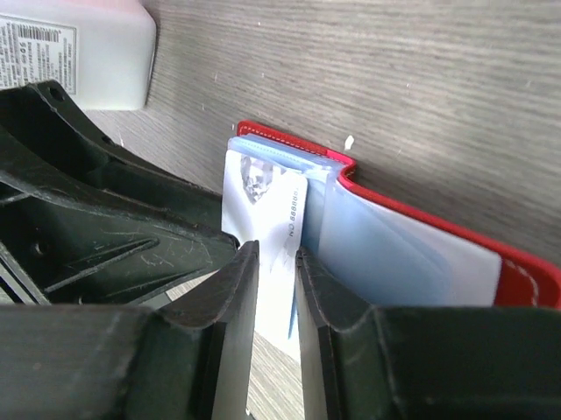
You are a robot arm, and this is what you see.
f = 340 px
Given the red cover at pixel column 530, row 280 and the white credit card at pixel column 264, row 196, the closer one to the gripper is the white credit card.
